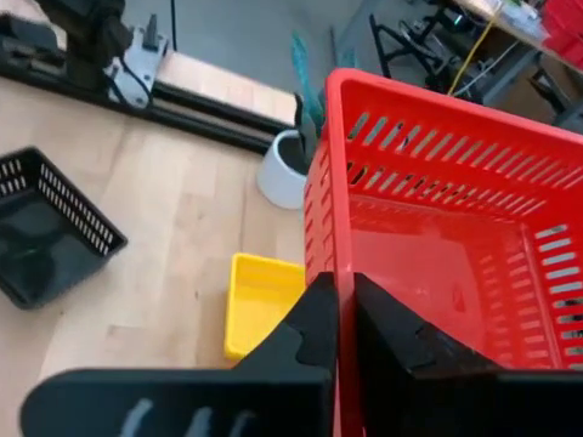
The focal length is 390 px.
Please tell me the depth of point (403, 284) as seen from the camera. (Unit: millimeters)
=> 179 mm.
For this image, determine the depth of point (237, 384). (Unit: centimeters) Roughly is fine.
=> 4 cm.
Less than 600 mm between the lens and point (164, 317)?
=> Yes.
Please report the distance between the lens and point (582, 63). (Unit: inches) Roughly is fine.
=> 88 in.
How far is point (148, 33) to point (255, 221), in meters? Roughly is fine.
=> 0.36 m.
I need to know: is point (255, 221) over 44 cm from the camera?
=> Yes.
